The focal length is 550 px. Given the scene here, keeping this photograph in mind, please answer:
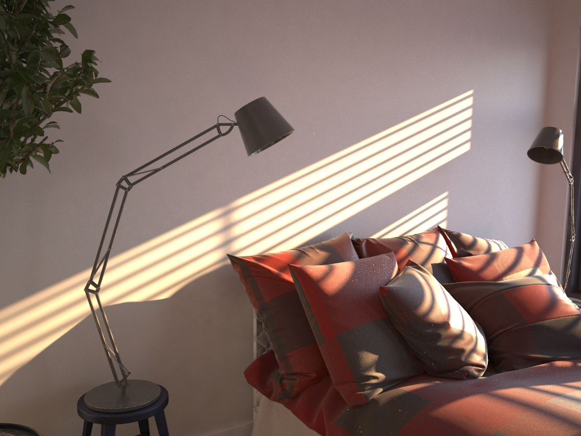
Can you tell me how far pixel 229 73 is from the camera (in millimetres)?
2563

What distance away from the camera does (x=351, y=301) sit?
224 cm

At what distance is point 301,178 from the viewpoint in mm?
2838

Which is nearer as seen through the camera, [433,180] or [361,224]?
[361,224]

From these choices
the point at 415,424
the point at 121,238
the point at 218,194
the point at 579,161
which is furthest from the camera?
the point at 579,161

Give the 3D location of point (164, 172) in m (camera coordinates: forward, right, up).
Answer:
(2.42, -0.54, 0.20)

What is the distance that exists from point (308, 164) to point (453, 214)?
1.21m

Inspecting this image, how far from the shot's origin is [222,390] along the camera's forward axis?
2672 mm

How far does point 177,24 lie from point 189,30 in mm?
54

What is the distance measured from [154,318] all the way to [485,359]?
144 centimetres

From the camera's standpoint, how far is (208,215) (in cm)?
256

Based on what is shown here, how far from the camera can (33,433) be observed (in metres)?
1.71

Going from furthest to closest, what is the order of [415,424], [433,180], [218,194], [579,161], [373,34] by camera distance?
[579,161] > [433,180] > [373,34] > [218,194] > [415,424]

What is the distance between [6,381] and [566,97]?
12.6ft

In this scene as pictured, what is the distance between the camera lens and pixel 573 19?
12.8 feet

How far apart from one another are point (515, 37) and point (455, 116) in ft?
2.62

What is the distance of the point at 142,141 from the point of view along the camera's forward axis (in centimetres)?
236

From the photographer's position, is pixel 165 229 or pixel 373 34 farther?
pixel 373 34

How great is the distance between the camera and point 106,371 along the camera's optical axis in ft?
7.67

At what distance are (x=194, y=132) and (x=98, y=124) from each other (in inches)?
16.3

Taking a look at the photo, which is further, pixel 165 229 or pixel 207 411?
pixel 207 411

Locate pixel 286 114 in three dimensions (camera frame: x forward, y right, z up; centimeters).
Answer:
(276, -2, 51)

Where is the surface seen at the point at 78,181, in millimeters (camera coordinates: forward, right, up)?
(2220, -838, 142)
